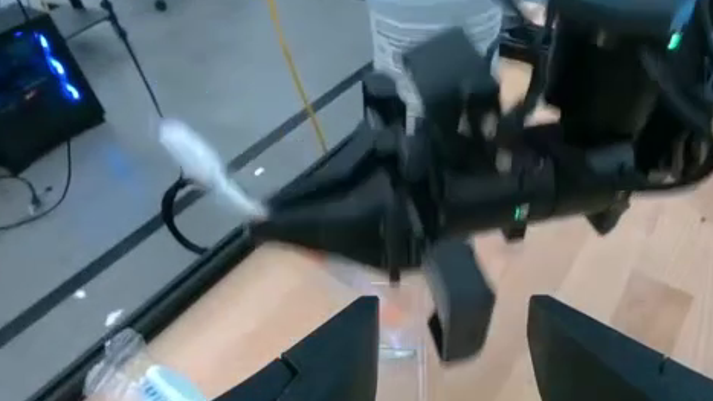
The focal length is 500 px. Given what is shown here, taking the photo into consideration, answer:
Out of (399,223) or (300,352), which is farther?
(399,223)

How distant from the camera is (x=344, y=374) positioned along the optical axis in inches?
2.85

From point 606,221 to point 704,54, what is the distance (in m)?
0.110

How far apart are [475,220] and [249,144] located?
1930 mm

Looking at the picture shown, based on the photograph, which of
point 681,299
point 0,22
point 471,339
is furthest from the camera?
point 0,22

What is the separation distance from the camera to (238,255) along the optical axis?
46.2 centimetres

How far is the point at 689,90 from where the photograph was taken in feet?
0.698

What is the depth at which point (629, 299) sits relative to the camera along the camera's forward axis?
0.373m

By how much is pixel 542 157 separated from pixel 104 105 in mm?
2602

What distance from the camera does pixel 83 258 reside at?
1.734 m

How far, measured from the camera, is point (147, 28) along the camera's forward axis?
120.34 inches

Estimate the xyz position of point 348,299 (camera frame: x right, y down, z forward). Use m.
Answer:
(-0.006, 0.084, 0.415)

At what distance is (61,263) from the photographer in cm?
173.1

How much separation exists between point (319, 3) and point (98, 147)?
1.531m

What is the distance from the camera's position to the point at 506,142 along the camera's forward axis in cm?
21.6

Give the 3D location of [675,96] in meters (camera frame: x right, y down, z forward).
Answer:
(0.145, -0.047, 0.212)

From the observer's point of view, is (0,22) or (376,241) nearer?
(376,241)

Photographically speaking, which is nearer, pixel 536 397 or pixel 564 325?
pixel 564 325

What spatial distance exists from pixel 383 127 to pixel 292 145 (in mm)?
1771

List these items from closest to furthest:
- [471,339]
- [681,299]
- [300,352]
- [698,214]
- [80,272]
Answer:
[300,352] < [471,339] < [681,299] < [698,214] < [80,272]

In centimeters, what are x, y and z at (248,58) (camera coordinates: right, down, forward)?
(-54.5, -72.2, 263.3)

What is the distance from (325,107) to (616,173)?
2016mm

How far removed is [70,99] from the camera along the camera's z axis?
2268 millimetres
